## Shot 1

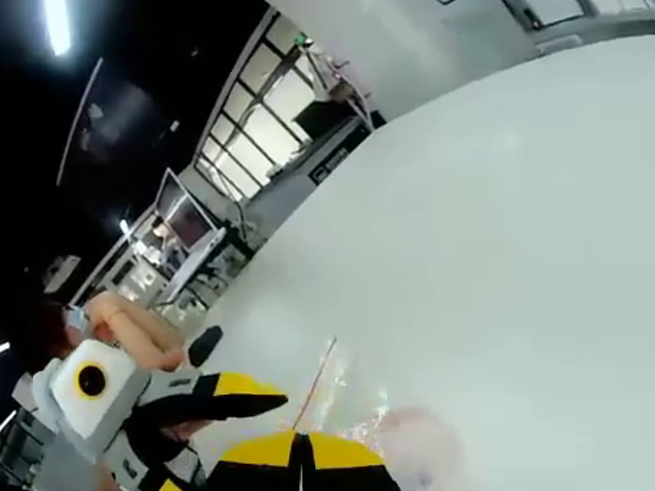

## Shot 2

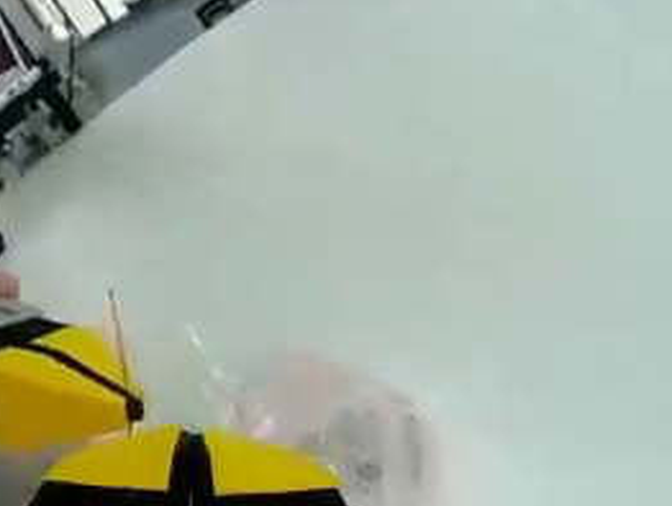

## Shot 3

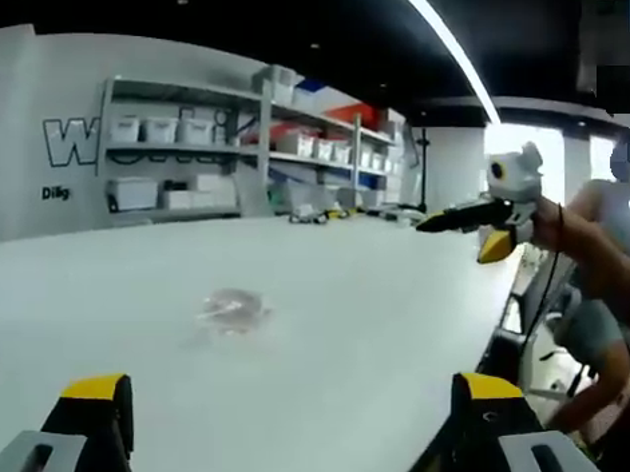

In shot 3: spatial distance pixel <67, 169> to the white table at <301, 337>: 254.1 cm.
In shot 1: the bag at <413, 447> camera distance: 16.2 cm.
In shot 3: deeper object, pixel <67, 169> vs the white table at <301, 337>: Pixel <67, 169>.
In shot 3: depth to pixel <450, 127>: 489.8 cm.
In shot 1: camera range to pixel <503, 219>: 27.8 cm.
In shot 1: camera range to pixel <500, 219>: 28.3 cm.
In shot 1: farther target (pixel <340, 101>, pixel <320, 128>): Pixel <320, 128>.
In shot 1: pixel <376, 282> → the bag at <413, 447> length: 21.3 cm.
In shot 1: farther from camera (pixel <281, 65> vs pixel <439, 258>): Pixel <281, 65>.
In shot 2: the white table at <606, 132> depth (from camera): 26.0 cm.
